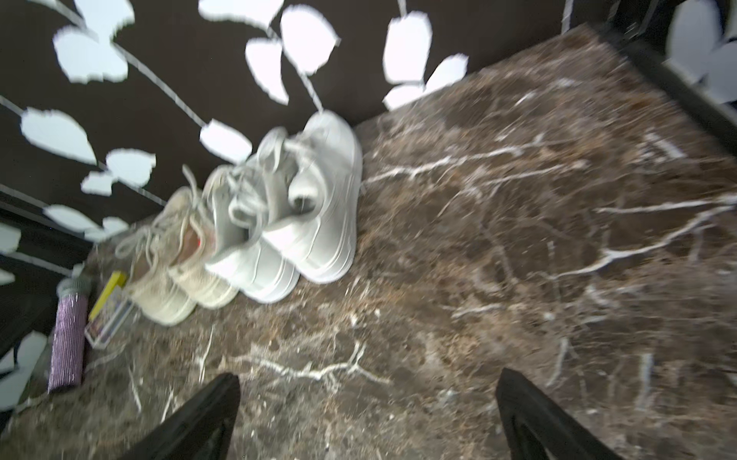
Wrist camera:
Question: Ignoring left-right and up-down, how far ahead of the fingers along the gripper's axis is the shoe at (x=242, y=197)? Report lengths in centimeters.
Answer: 25.3 centimeters

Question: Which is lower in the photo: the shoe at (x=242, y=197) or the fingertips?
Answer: the fingertips

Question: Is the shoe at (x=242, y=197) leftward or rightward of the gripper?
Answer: left

